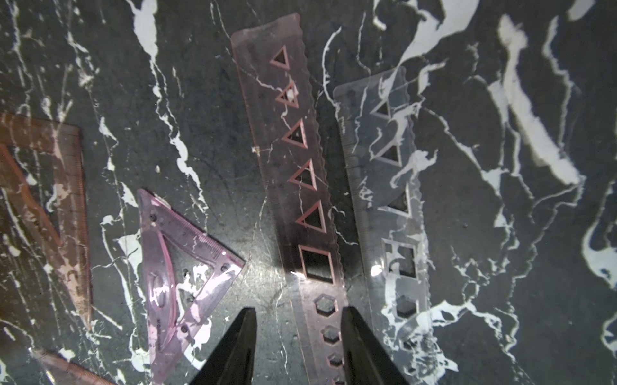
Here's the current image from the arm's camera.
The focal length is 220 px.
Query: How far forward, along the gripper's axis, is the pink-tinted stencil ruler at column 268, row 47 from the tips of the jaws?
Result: I'd say 1.9 in.
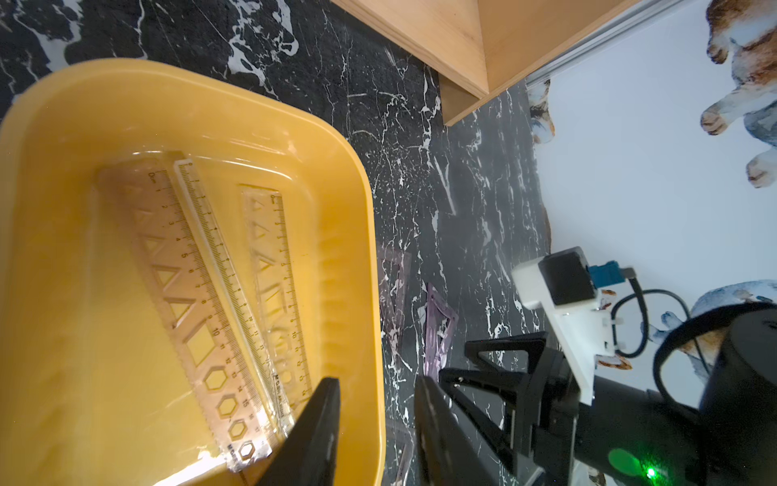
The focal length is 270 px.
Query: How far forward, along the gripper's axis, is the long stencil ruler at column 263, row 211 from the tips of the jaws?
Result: I'd say 5.0 in.
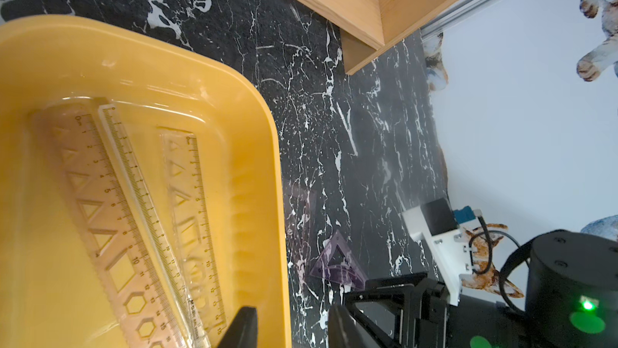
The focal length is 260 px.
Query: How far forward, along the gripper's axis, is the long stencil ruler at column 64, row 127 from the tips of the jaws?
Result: I'd say 4.0 in.
